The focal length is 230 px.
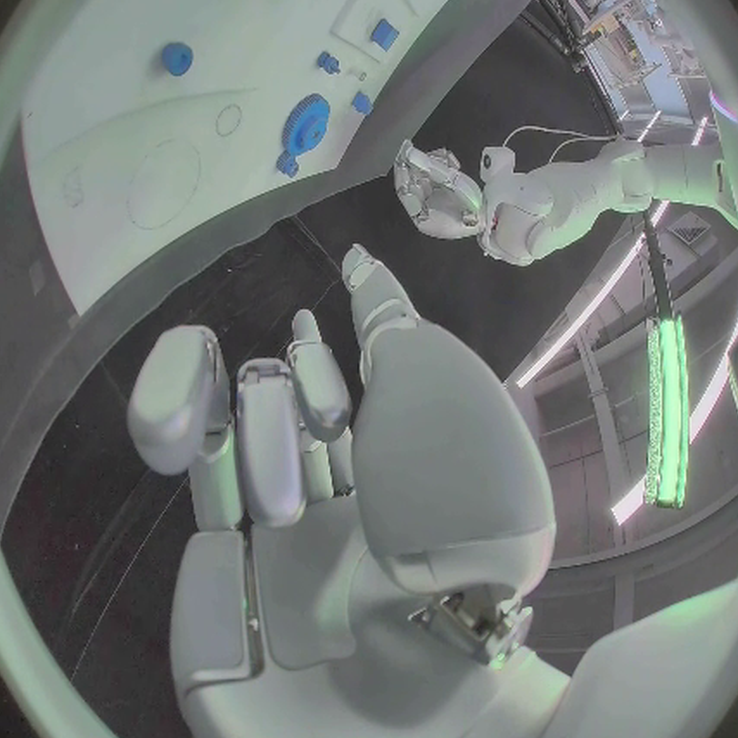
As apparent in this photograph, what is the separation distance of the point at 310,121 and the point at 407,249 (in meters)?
0.792

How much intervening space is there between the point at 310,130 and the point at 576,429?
296.1 centimetres

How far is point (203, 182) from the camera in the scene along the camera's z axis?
0.141 m

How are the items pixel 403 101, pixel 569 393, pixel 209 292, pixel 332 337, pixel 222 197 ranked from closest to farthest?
1. pixel 222 197
2. pixel 403 101
3. pixel 209 292
4. pixel 332 337
5. pixel 569 393

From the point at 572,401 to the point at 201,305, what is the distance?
3.114m

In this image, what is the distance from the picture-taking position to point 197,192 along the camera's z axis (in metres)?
0.144

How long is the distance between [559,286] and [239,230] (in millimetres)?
1362

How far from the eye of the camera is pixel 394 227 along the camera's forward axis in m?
0.870

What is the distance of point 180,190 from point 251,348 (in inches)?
24.38

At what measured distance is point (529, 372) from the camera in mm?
1890

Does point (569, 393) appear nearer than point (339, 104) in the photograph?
No

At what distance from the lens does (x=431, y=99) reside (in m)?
0.413

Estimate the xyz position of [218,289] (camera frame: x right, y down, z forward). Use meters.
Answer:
(-0.473, -0.195, 0.622)

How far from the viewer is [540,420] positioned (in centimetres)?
217.1

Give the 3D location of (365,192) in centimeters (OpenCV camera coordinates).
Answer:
(-1.5, -55.3, 80.5)

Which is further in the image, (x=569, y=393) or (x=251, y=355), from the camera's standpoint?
(x=569, y=393)

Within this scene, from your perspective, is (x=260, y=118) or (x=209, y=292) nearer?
(x=260, y=118)

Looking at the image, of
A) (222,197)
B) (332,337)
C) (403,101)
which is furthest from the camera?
(332,337)

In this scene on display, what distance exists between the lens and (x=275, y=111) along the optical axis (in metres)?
0.149

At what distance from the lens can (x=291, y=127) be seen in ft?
0.564

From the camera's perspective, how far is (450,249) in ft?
2.953

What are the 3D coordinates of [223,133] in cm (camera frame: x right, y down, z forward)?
(-11.6, -14.6, 12.3)

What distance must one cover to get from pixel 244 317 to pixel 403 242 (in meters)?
0.655
